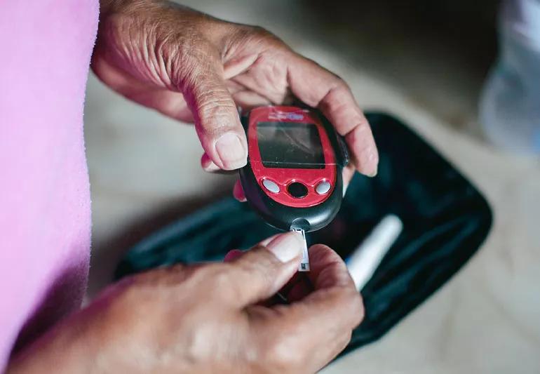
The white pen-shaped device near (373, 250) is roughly 0.016 m across.
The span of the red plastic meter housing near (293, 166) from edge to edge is 0.056 m.
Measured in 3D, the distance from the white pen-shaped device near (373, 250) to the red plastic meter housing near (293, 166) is 0.121 m.
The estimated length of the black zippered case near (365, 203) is 0.244 m.
